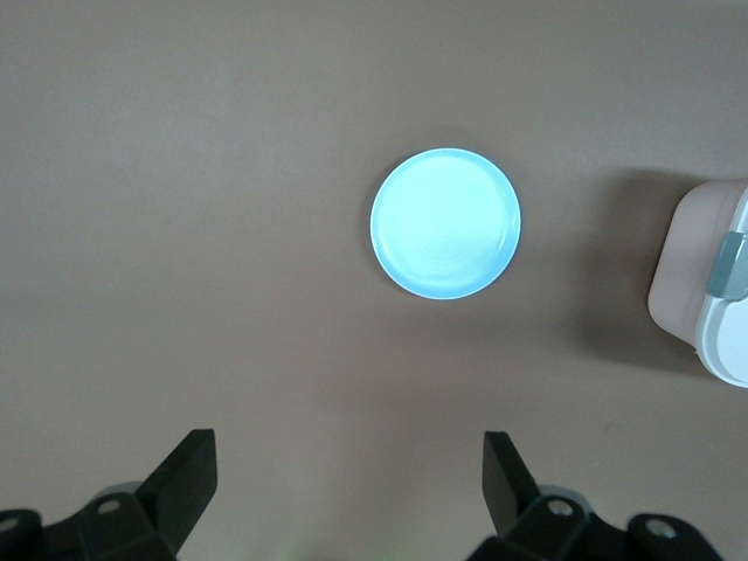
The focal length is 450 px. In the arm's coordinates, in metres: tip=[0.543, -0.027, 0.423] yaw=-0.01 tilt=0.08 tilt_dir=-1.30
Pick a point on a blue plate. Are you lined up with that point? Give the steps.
Blue plate: pixel (445, 223)
Going straight down, the gripper lands at: (362, 280)
Error right in the picture: about 0.106 m
Error up in the picture: about 0.070 m
Picture right, in the arm's axes = (cos(yaw), sin(yaw)) = (cos(-0.01), sin(-0.01)) = (1.000, -0.010)
Picture up, in the arm's axes = (-sin(yaw), cos(yaw)) = (0.010, 1.000)
Move = error right * picture right + error up * picture up = 0.106 * (1.000, -0.010) + 0.070 * (0.010, 1.000) = (0.107, 0.069) m
New position = tip + move = (0.543, -0.027) + (0.107, 0.069) = (0.650, 0.042) m
Length of the move = sqrt(0.107^2 + 0.069^2) = 0.127 m
Lined up (within 0.02 m)? 0.127 >= 0.02, so no
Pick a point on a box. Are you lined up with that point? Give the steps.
Box: pixel (707, 292)
Going straight down, the gripper lands at: (362, 280)
Error right in the picture: about 0.347 m
Error up in the picture: about 0.001 m
Picture right, in the arm's axes = (cos(yaw), sin(yaw)) = (cos(-0.01), sin(-0.01)) = (1.000, -0.010)
Picture up, in the arm's axes = (-sin(yaw), cos(yaw)) = (0.010, 1.000)
Move = error right * picture right + error up * picture up = 0.347 * (1.000, -0.010) + 0.001 * (0.010, 1.000) = (0.347, -0.002) m
New position = tip + move = (0.543, -0.027) + (0.347, -0.002) = (0.890, -0.029) m
Length of the move = sqrt(0.347^2 + (-0.002)^2) = 0.347 m
Lined up (within 0.02 m)? 0.347 >= 0.02, so no
